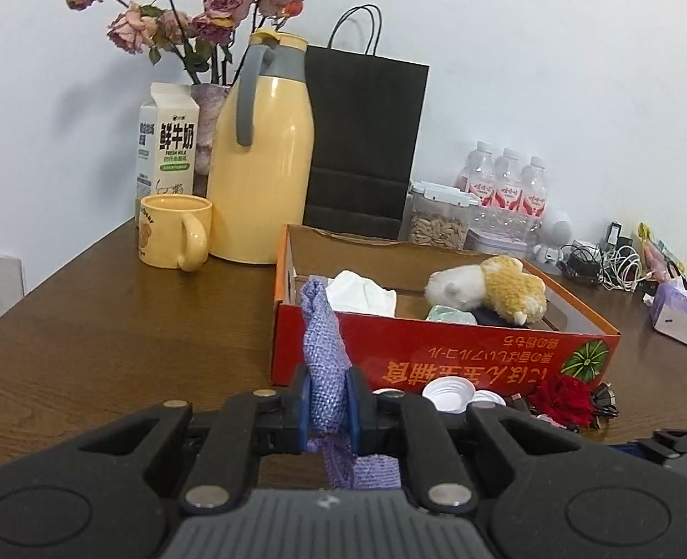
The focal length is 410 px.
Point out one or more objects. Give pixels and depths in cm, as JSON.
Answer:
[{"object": "purple drawstring pouch", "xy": [325, 347], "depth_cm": 12.8}, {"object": "yellow mug", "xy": [175, 230], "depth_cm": 46.2}, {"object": "milk carton", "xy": [167, 141], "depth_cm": 54.3}, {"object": "yellow thermos jug", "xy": [261, 152], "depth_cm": 49.3}]

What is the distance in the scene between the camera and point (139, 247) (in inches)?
19.08

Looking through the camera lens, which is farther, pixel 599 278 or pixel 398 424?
pixel 599 278

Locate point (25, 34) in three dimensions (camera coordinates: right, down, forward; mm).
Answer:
(-678, -525, 572)

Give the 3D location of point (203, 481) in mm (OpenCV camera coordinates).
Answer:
(-23, 34, 61)

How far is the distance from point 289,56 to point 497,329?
1.365 feet

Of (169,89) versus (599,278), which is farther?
(599,278)

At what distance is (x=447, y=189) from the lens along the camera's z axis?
71.5 centimetres

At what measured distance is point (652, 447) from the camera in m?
0.201

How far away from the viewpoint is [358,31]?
0.668m

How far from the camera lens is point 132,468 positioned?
0.061m

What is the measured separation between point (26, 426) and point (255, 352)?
0.664 feet

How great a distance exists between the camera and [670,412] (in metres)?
0.340

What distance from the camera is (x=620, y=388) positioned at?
1.248 feet

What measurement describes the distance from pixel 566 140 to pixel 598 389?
638mm

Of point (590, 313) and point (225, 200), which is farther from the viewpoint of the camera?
point (225, 200)

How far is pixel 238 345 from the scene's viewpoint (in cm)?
35.7

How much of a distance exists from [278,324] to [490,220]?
600 millimetres
